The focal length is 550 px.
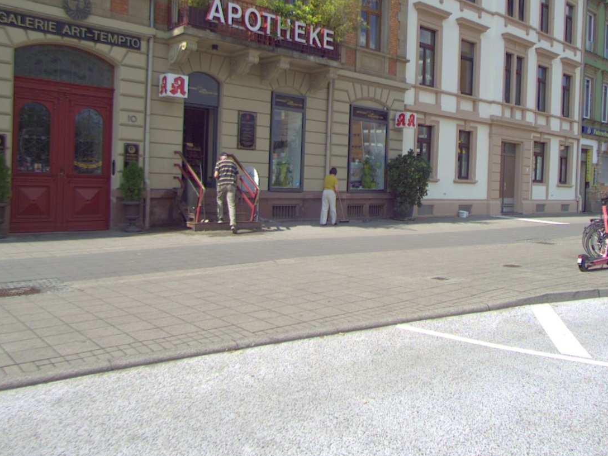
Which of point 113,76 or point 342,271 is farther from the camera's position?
point 113,76

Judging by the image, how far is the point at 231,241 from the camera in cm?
1129

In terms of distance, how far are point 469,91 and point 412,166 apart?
6.56 meters

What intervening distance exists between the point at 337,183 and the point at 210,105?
4.08 meters

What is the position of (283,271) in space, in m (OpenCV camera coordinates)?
(-0.30, 0.60, 8.03)

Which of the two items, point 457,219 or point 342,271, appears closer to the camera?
point 342,271

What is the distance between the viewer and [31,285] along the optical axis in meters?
7.01

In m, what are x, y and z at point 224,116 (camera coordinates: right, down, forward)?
(-2.10, -2.85, 14.58)

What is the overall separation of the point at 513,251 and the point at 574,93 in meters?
20.0

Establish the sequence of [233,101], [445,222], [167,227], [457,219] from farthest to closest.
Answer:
[457,219], [445,222], [233,101], [167,227]

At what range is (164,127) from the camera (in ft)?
44.4

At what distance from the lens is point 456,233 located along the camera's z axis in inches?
603

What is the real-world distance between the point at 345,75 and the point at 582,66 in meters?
17.3

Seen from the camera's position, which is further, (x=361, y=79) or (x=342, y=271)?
(x=361, y=79)

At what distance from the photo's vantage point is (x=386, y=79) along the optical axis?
1809 centimetres

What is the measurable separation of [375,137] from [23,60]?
11137 millimetres

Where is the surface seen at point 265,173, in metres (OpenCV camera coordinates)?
(-1.07, -1.49, 15.56)

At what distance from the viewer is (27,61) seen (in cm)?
1166

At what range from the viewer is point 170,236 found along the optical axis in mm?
11810

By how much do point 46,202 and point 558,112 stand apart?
2308 centimetres

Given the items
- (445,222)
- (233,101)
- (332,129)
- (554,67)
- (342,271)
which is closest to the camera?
(342,271)

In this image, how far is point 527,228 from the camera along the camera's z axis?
17.4 metres

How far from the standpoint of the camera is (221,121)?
47.9 ft
